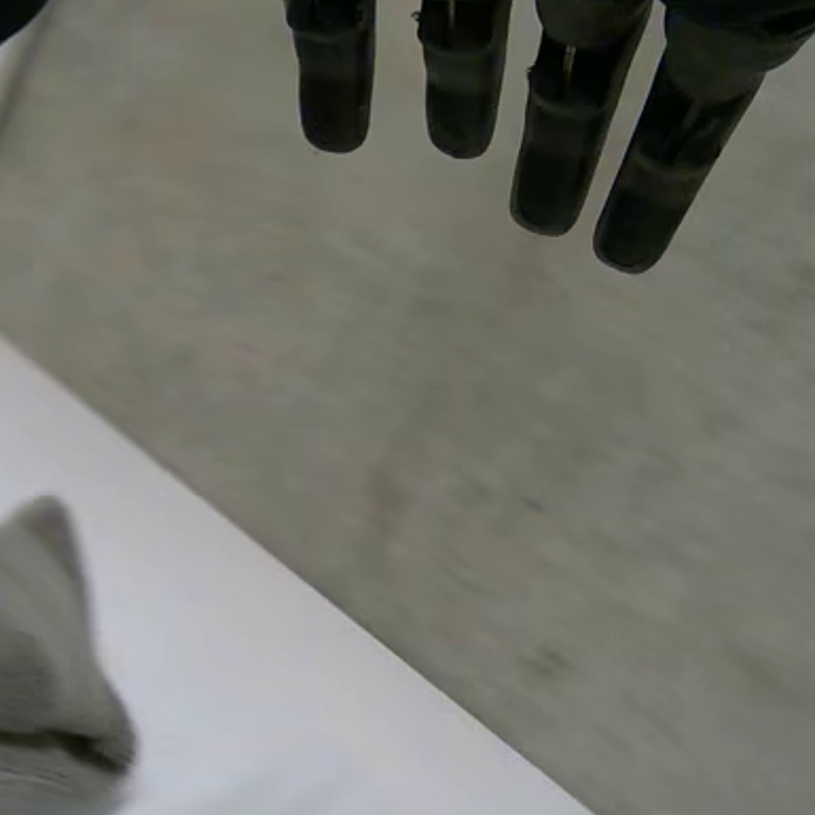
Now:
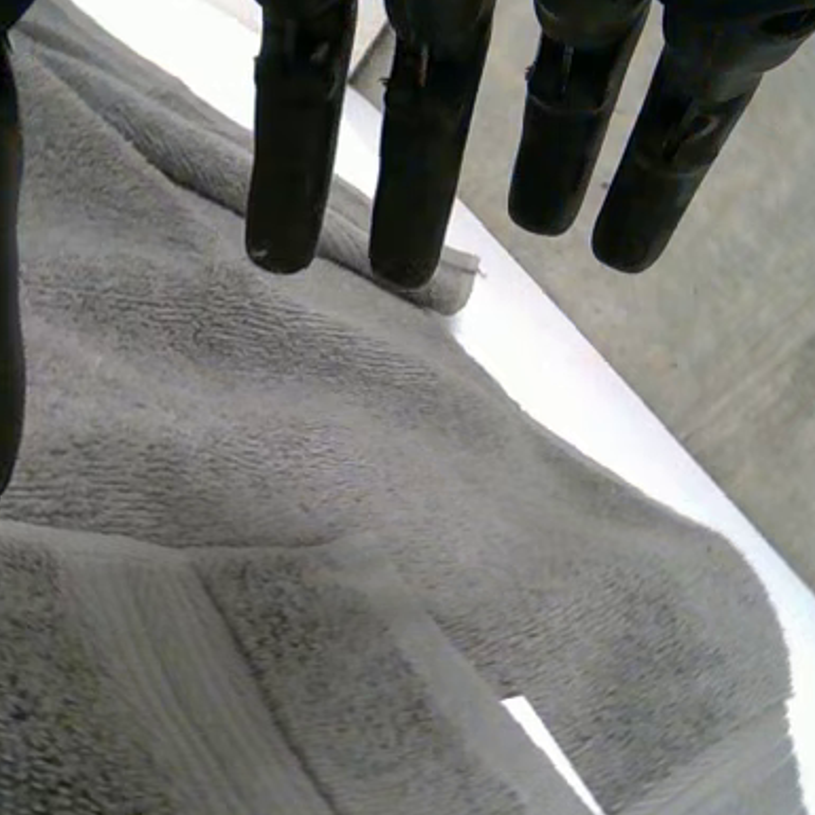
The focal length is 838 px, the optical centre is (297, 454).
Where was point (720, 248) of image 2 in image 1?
[288, 402]
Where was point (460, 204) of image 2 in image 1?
[61, 390]
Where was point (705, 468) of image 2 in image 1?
[328, 596]
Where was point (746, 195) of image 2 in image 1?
[295, 354]
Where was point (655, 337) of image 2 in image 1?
[258, 487]
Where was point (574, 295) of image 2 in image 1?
[183, 460]
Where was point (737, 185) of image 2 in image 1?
[286, 345]
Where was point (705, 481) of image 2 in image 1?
[328, 611]
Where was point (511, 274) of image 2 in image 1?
[119, 456]
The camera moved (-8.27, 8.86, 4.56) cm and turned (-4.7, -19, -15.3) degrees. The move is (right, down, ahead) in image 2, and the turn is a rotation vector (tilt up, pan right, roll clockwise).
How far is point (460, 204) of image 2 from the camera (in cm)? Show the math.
Match in image 1: (61, 390)
Lens distortion: small
Corrected for the turn = (61, 390) rotated by (4.7, 19, 15.3) degrees = (374, 301)
Parallax in y = 301 − 204 = 97 px
Pixels from centre = 301 − 454 = -153 px
Depth = (focal length × move down − pixels from centre × move ahead) / parallax = (838 × 8.86 − (-153) × 4.56) / 97 = (7424.68 − (-697.68)) / 97 = 8122.36 / 97 = 83.7 cm
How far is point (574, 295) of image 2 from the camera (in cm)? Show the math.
Match in image 1: (183, 460)
Lens distortion: small
Corrected for the turn = (183, 460) rotated by (4.7, 19, 15.3) degrees = (473, 398)
Parallax in y = 398 − 295 = 103 px
Pixels from centre = 398 − 454 = -56 px
Depth = (focal length × move down − pixels from centre × move ahead) / parallax = (838 × 8.86 − (-56) × 4.56) / 103 = (7424.68 − (-255.36)) / 103 = 7680.04 / 103 = 74.6 cm
